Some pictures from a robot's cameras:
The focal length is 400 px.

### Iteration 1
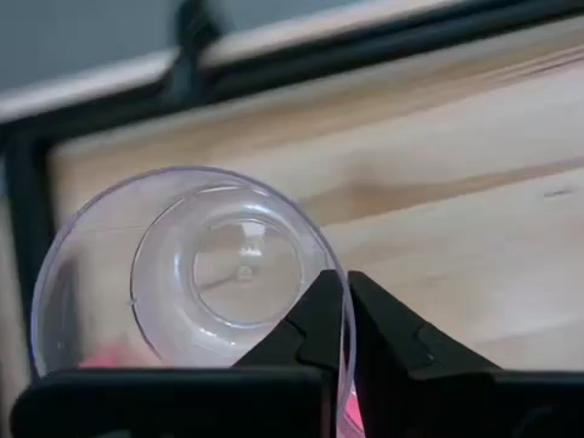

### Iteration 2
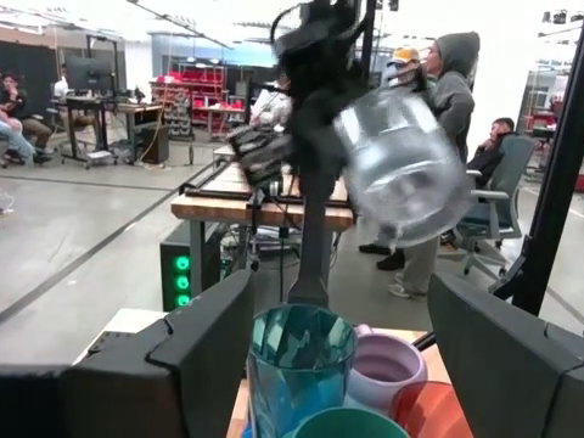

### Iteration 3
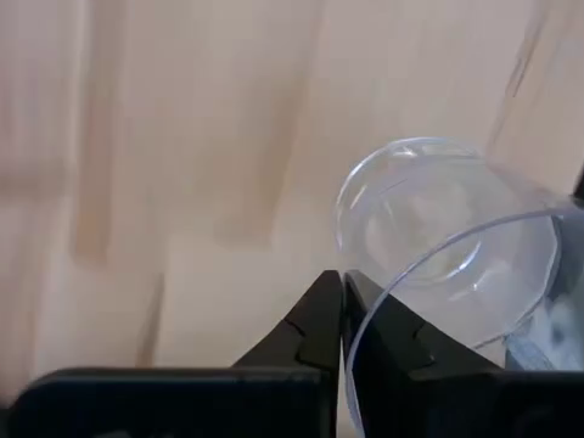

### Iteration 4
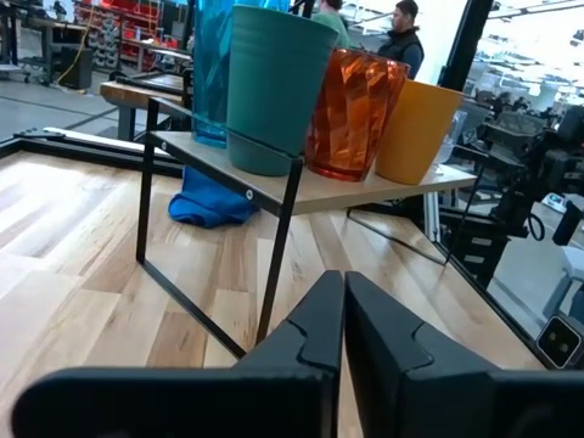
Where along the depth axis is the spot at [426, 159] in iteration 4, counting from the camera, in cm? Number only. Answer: 41.7
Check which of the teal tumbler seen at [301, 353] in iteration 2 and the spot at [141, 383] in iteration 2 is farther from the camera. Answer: teal tumbler seen at [301, 353] in iteration 2
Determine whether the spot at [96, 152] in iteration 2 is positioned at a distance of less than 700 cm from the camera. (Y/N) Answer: Y.
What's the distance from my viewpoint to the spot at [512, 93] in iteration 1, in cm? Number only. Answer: 24.7
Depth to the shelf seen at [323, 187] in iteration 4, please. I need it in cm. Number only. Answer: 35.5
